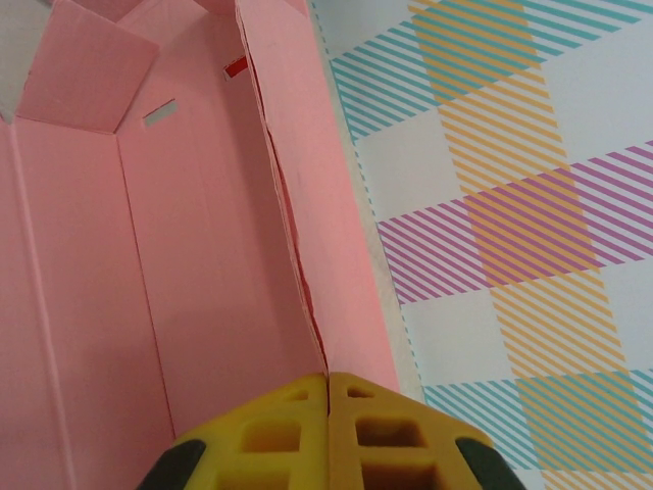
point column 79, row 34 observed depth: 0.129m.
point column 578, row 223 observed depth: 0.324m.
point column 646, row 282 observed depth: 0.306m.
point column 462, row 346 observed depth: 0.388m.
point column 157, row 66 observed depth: 0.147m.
